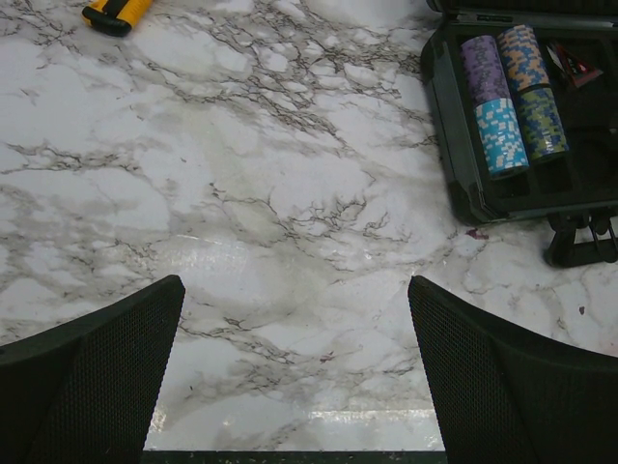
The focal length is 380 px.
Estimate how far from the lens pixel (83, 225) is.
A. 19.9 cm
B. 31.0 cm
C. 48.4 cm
B.

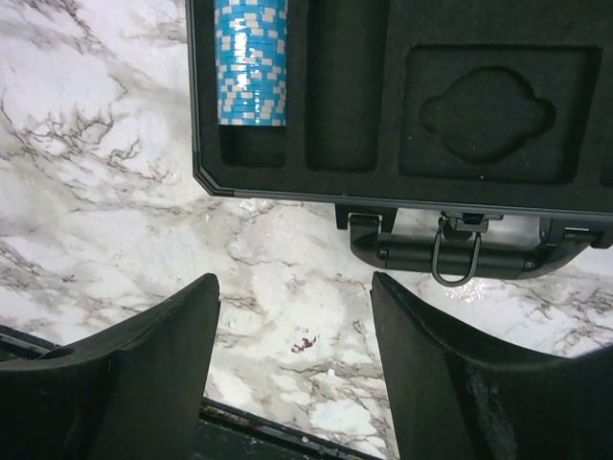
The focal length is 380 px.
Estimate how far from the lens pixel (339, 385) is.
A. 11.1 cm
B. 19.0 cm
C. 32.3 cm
C.

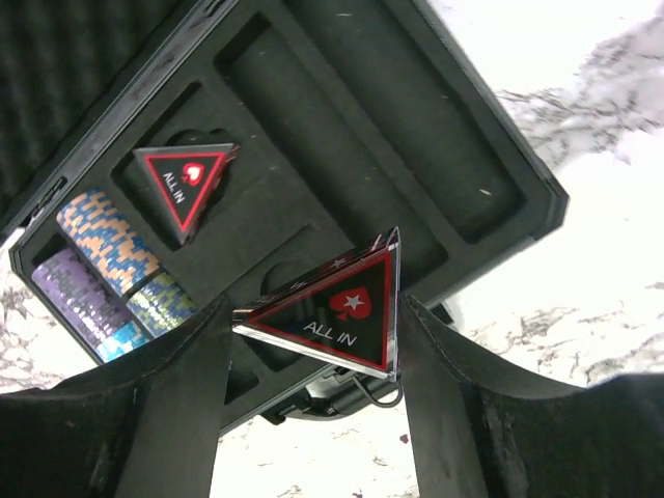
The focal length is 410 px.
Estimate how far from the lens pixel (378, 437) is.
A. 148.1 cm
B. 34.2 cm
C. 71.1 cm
B.

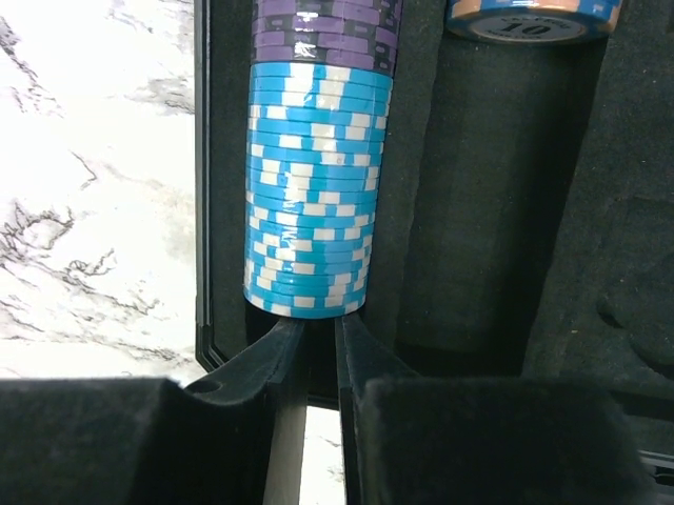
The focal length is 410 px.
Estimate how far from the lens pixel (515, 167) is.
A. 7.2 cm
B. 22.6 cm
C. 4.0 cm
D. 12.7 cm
D.

